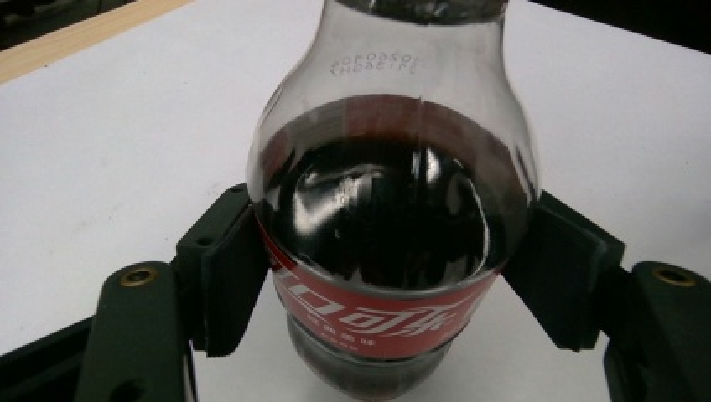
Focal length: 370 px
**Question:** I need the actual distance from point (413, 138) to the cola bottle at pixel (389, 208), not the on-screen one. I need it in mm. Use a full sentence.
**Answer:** A straight line from point (413, 138) to the cola bottle at pixel (389, 208) would be 14 millimeters long.

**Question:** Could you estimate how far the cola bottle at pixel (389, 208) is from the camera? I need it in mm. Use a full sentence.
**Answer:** The distance between the camera and the cola bottle at pixel (389, 208) comes out to 70 millimeters.

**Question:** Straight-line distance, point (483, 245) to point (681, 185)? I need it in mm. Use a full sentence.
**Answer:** The distance of point (483, 245) from point (681, 185) is about 251 millimeters.

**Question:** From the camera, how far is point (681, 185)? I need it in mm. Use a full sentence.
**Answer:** The estimated depth of point (681, 185) from the camera is 239 millimeters.

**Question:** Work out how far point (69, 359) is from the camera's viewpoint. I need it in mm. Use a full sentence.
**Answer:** The camera sees point (69, 359) at a depth of 65 millimeters.

